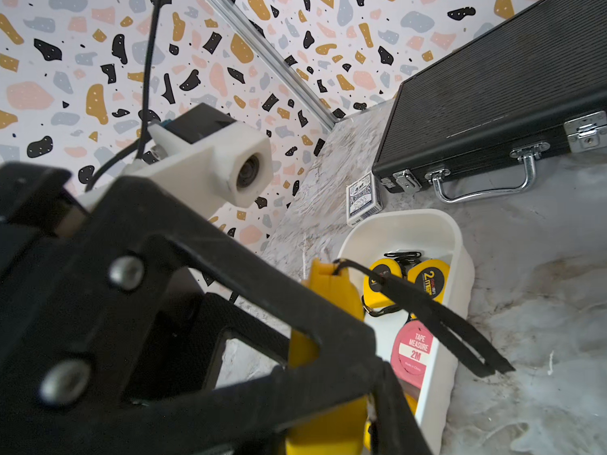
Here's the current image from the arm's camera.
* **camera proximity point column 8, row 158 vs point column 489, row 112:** Point column 489, row 112.
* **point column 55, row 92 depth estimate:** 58.9 cm.
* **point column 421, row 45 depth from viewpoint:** 50.3 cm.
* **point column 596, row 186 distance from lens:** 22.6 cm.
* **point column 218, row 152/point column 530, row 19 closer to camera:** Point column 218, row 152.
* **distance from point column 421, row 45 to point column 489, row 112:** 30.3 cm.
